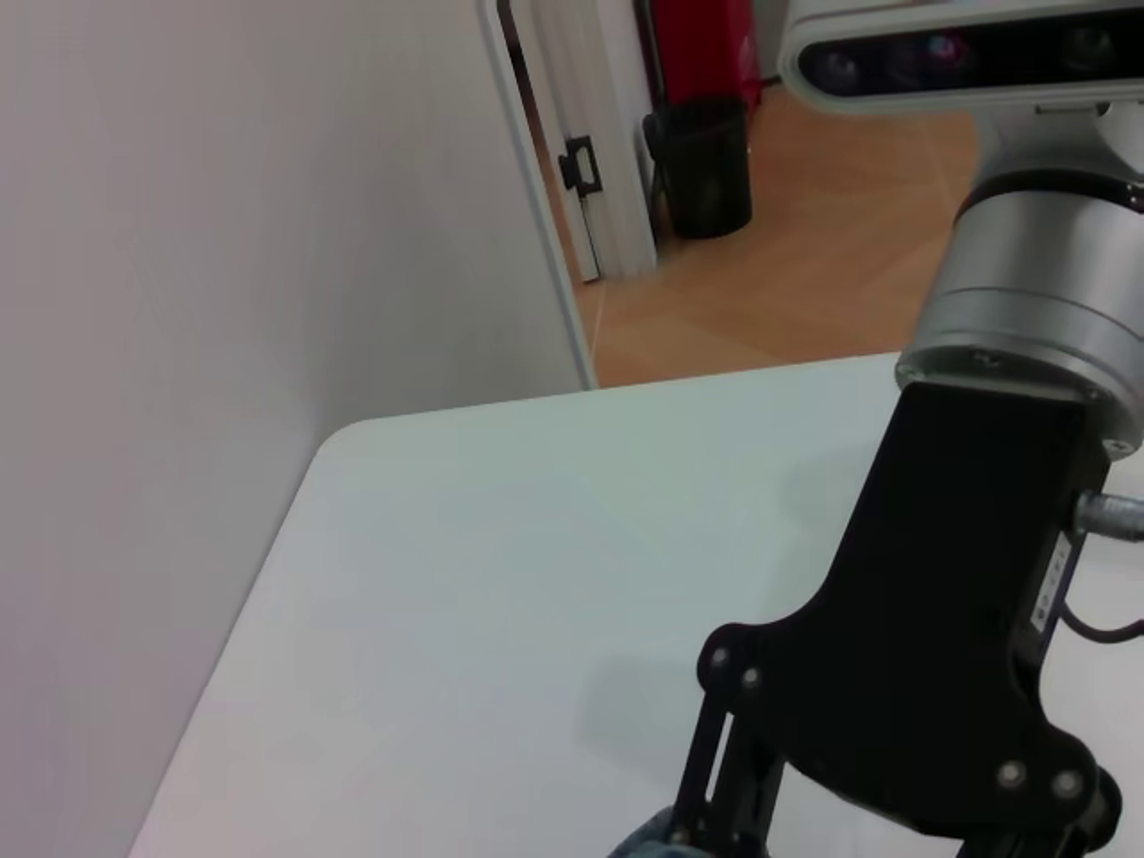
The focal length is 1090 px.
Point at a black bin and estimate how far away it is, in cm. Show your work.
Location: (698, 138)
Edge pixels: (693, 98), (702, 237)
Apparent size = √((702 - 693)² + (237 - 98)²) = 139 px
Physical size ≈ 28.3 cm
Distance = focal length × physical size / apparent size = 1090 × 28.3 / 139 = 221.9 cm
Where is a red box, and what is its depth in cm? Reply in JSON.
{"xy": [705, 36], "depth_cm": 229.5}
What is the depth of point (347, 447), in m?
0.683
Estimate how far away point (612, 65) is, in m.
2.018
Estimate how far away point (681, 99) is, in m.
2.290
